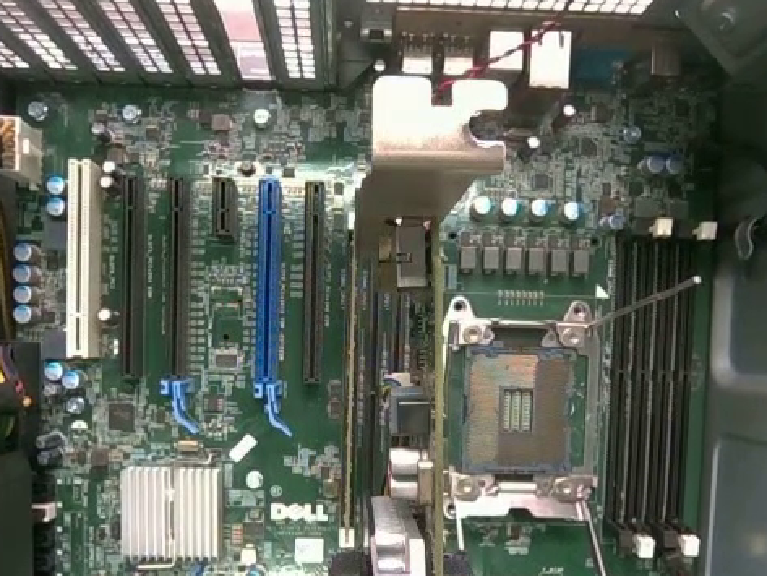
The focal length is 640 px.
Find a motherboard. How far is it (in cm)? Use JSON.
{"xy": [213, 455], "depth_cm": 29.3}
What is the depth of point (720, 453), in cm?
29.1
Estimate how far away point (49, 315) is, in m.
0.288
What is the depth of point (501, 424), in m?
0.296
